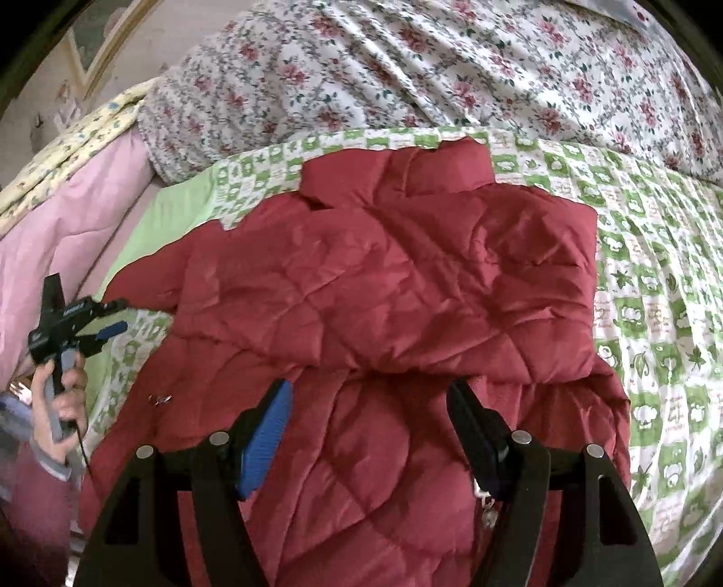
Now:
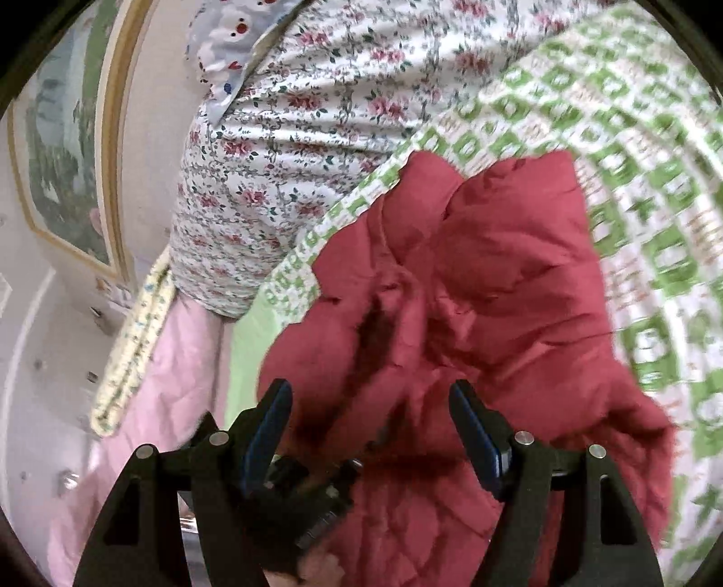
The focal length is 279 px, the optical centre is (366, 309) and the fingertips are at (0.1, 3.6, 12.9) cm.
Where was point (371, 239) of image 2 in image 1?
[387, 173]
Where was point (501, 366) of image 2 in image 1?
[511, 315]
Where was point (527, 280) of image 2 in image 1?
[552, 263]
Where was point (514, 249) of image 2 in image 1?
[557, 239]
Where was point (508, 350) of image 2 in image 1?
[520, 305]
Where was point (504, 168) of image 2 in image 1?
[542, 193]
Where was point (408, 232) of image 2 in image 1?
[436, 186]
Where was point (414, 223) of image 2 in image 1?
[445, 183]
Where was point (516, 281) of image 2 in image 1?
[545, 259]
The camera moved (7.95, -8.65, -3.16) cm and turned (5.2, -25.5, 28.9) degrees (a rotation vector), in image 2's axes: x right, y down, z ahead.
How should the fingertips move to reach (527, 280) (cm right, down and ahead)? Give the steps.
Same point in image 1: (552, 263)
Lens distortion: too large to triangulate
Estimated depth ≈ 14.0 cm
Right of the camera ≈ 9.2 cm
Down from the camera ≈ -1.7 cm
Offset = (right, down, depth) − fingertips = (9.2, -1.7, 14.0) − (0.1, 3.6, 12.9) = (9.1, -5.3, 1.1) cm
Between the fingers? no
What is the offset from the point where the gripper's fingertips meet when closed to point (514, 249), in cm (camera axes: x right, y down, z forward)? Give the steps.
Same point in image 1: (557, 239)
Lens distortion: too large to triangulate
Estimated depth ≈ 13.8 cm
Right of the camera ≈ 8.3 cm
Down from the camera ≈ -3.3 cm
Offset = (right, down, depth) − fingertips = (8.3, -3.3, 13.8) − (0.1, 3.6, 12.9) = (8.2, -6.9, 0.9) cm
Between the fingers? no
